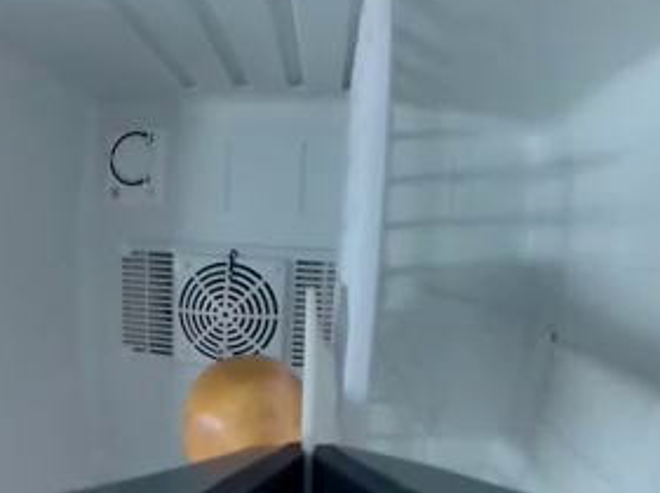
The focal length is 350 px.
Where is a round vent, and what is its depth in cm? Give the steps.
Pixel: (229, 306)
Endpoints: (179, 308), (278, 308)
Size in the image = 278 - 179 = 99 px
True size: about 8.2 cm
Distance = focal length * true size / size in the image = 350 * 8.2 / 99 = 29.0 cm
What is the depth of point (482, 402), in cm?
28.5
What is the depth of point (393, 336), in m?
0.286
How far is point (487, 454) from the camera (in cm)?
28.8
